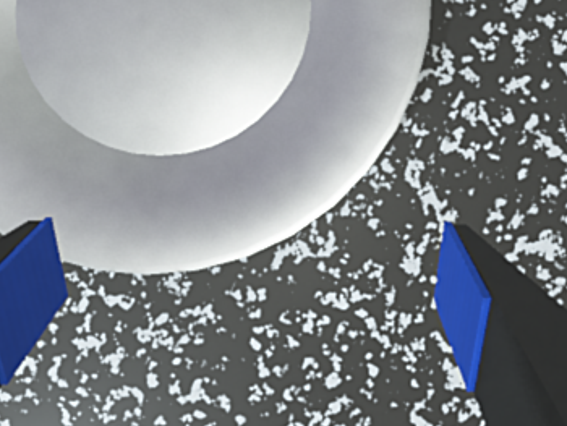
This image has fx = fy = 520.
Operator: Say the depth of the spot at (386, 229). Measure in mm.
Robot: It's roughly 213 mm from the lens.
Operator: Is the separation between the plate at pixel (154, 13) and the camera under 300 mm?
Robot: Yep.
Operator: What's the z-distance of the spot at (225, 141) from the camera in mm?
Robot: I'd say 212 mm.
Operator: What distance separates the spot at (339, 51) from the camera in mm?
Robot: Roughly 205 mm from the viewpoint.
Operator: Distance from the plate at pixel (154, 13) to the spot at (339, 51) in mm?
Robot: Around 79 mm, point to point.
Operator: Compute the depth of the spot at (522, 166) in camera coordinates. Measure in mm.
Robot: The depth is 211 mm.
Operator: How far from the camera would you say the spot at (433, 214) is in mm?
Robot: I'd estimate 212 mm.
